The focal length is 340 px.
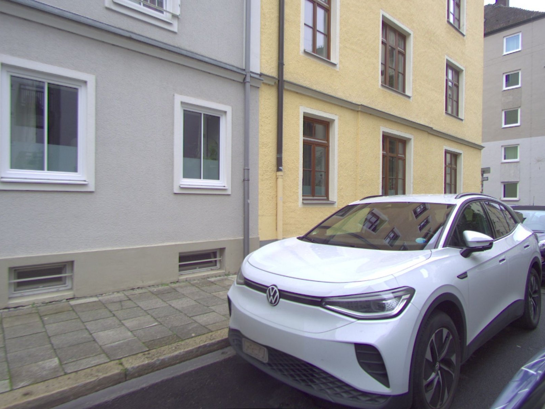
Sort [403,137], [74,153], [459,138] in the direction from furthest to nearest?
[459,138]
[403,137]
[74,153]

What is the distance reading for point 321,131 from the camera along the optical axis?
882cm

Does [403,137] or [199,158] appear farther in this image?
[403,137]

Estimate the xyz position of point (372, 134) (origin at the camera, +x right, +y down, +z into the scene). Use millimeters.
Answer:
(2744, -1868, 9406)

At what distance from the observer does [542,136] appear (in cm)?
2525

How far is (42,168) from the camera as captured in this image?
441cm

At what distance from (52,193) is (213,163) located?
273 cm

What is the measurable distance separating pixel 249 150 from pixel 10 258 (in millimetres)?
4009

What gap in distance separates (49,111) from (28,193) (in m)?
1.09

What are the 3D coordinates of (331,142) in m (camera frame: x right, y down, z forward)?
(1.50, -1.51, 8.58)

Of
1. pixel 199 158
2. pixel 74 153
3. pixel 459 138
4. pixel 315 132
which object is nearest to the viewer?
pixel 74 153

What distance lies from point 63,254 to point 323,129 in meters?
6.46

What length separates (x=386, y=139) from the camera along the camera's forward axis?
10275 millimetres

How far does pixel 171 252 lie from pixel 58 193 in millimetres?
1857

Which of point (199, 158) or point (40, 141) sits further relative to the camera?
point (199, 158)

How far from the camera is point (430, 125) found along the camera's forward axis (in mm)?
11540

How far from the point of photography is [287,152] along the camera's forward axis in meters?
7.39

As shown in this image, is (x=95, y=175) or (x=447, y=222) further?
(x=95, y=175)

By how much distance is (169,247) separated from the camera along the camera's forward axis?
549 cm

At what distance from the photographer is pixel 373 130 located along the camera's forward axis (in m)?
9.46

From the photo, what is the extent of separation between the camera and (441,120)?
12528 millimetres

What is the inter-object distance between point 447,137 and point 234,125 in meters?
9.85

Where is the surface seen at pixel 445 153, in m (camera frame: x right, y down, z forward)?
(6.42, -1.82, 12.81)
